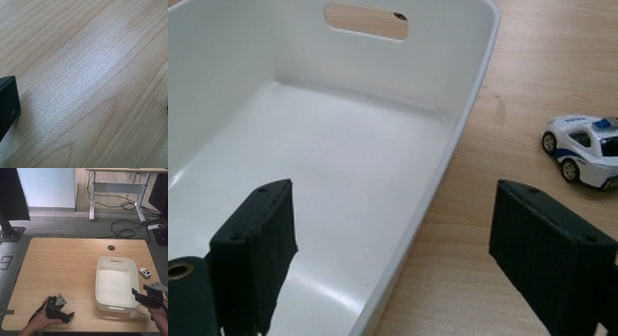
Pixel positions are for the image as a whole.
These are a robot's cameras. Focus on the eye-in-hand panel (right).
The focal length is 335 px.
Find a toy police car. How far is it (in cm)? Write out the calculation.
Pixel: (595, 151)
Endpoints: (594, 117), (594, 187)
Span in the image = 187 - 117 = 70 px
Actual span ≈ 4.5 cm
Depth = focal length · actual span / span in the image = 335 · 4.5 / 70 = 21.5 cm
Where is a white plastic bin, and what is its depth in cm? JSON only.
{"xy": [269, 154], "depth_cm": 25.9}
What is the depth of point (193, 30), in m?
0.24
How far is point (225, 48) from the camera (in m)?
0.27
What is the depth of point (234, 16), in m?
0.27
